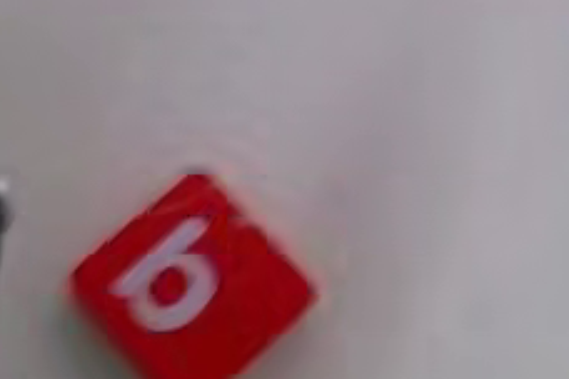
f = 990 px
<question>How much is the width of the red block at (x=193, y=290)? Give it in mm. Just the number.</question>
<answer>31</answer>
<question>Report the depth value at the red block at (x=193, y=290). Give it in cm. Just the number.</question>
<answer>16.6</answer>
